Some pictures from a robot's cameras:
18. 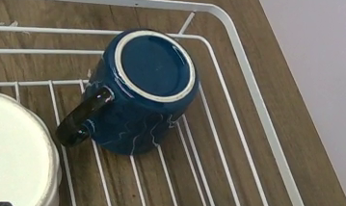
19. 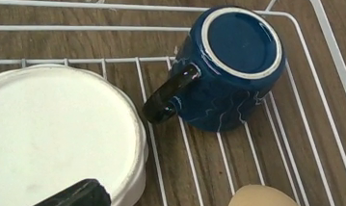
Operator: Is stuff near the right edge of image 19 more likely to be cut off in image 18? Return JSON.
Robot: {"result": "no"}
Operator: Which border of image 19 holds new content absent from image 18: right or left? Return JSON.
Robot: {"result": "left"}
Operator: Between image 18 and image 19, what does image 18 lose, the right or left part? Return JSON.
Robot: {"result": "left"}
